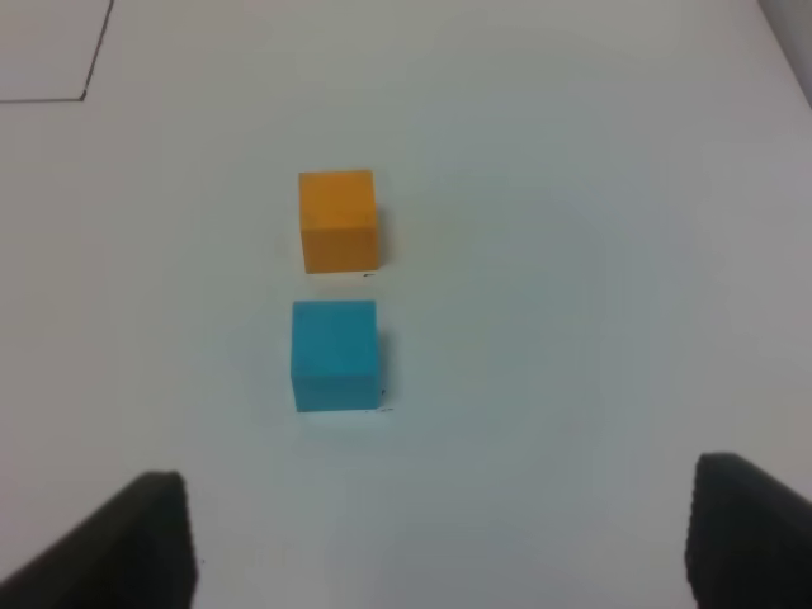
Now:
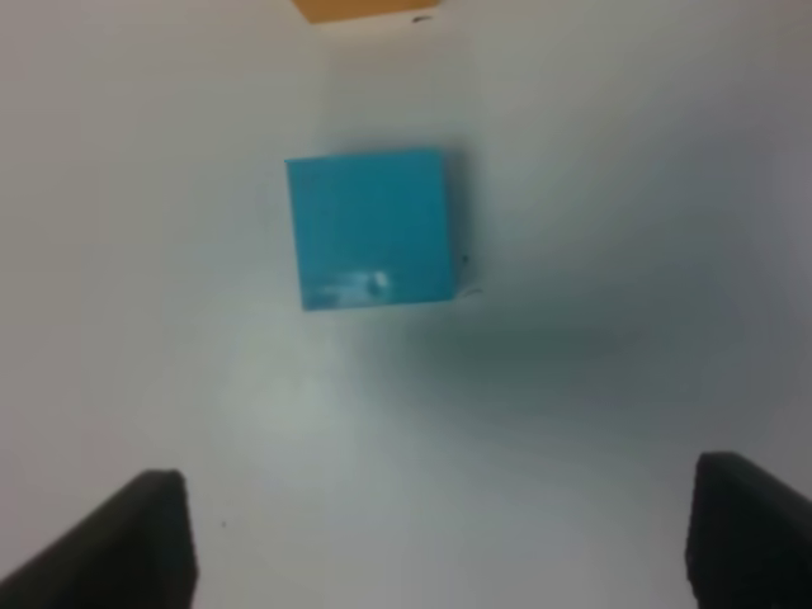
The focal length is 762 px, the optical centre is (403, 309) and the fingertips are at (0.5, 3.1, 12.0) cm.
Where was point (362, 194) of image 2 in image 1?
[332, 320]
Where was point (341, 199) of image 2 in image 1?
[321, 322]
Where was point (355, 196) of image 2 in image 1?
[329, 320]
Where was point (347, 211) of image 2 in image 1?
[323, 327]
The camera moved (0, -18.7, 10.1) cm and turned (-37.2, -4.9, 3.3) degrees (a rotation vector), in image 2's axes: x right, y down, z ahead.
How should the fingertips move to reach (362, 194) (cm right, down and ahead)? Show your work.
Match in image 1: (332, 320)
Lens distortion: small
Corrected for the turn = (332, 320) rotated by (37.2, 4.9, -3.3) degrees = (375, -247)
Shift in y = -247 - 194 = -441 px
Pixels from centre = -247 - 309 = -556 px
Depth = (focal length * move down - pixels from centre * move ahead) / shift = (762 * (-18.7) - (-556) * 10.1) / (-441) = (-14249.4 - (-5615.6)) / (-441) = -8633.8 / (-441) = 19.6 cm
Right of the camera = (x - centre x) * depth / focal length = (362 - 403) * 19.6 / 762 = -1.1 cm
Down from the camera = (y - centre y) * depth / focal length = (194 - 309) * 19.6 / 762 = -3.0 cm
From the fingertips = (right, down, depth) - fingertips = (-1.1, -3.0, 19.6) - (0.5, 3.1, 12.0) = (-1.6, -6.1, 7.6) cm
Between the fingers? no
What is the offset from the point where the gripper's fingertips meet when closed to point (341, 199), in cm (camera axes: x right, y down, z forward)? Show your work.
Match in image 1: (321, 322)
Lens distortion: small
Corrected for the turn = (321, 322) rotated by (37.2, 4.9, -3.3) degrees = (362, -243)
Shift in y = -243 - 199 = -442 px
Pixels from centre = -243 - 309 = -552 px
Depth = (focal length * move down - pixels from centre * move ahead) / shift = (762 * (-18.7) - (-552) * 10.1) / (-442) = (-14249.4 - (-5575.2)) / (-442) = -8674.2 / (-442) = 19.6 cm
Right of the camera = (x - centre x) * depth / focal length = (341 - 403) * 19.6 / 762 = -1.6 cm
Down from the camera = (y - centre y) * depth / focal length = (199 - 309) * 19.6 / 762 = -2.8 cm
From the fingertips = (right, down, depth) - fingertips = (-1.6, -2.8, 19.6) - (0.5, 3.1, 12.0) = (-2.1, -5.9, 7.6) cm
Between the fingers? no
